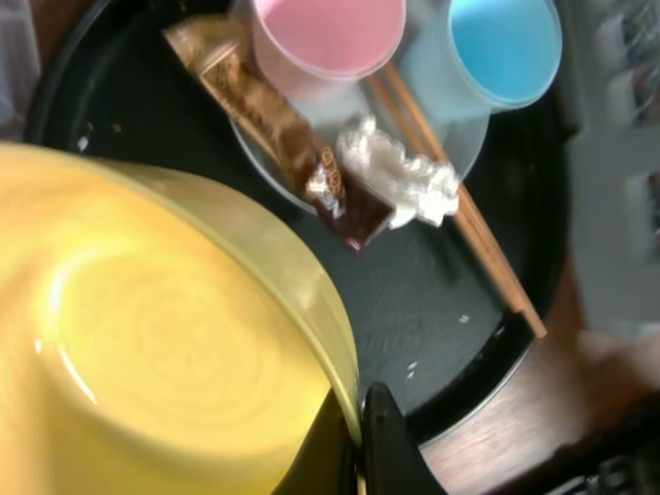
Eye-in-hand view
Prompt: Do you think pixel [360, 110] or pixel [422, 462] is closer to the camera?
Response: Going with pixel [422, 462].

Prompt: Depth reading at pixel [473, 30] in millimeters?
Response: Roughly 272 mm from the viewpoint.

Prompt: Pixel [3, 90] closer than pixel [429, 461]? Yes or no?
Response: Yes.

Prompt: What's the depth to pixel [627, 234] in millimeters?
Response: Its depth is about 313 mm.

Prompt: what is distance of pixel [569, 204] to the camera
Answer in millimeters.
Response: Close to 340 mm.

